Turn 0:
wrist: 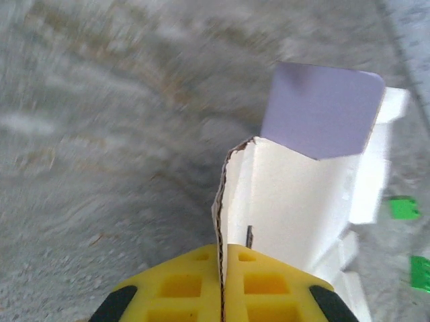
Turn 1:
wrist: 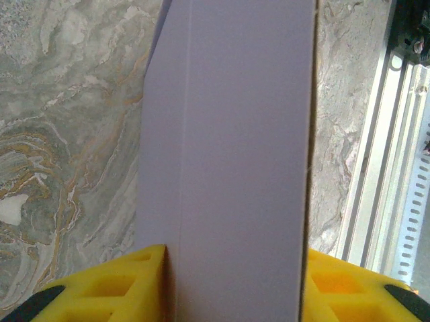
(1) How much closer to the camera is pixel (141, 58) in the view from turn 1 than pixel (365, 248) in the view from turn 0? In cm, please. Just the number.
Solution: 15.5
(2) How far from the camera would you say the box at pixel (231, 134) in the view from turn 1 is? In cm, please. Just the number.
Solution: 6.1
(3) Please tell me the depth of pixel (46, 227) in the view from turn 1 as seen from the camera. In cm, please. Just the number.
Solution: 18.4
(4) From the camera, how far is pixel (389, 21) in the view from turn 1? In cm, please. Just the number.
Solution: 30.0
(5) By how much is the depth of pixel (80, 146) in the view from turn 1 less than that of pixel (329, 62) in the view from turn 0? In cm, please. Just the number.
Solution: 21.2
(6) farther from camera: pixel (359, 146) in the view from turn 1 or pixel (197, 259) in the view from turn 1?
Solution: pixel (359, 146) in the view from turn 1
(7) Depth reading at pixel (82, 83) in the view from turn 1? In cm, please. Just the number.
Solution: 19.0
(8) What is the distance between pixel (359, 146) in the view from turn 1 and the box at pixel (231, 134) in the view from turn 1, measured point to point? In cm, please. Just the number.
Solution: 27.4
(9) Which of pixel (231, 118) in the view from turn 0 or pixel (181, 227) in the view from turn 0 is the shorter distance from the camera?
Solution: pixel (181, 227) in the view from turn 0
